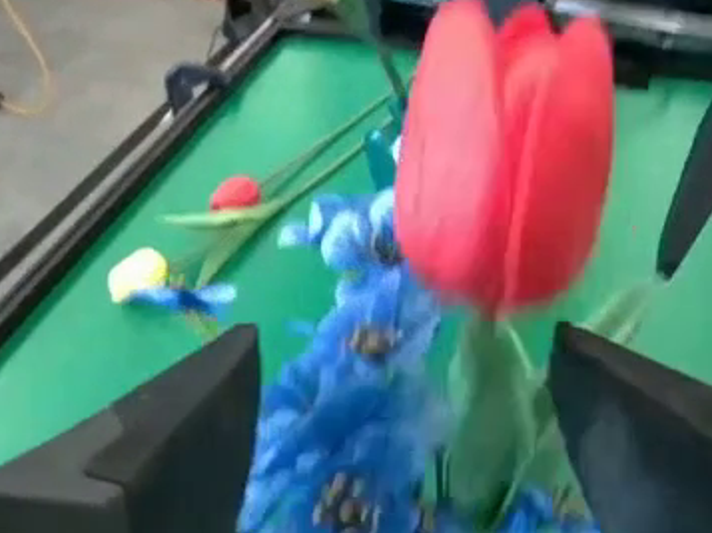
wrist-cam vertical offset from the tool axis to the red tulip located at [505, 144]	1.4 inches up.
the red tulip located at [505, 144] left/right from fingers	0.5 inches to the right.
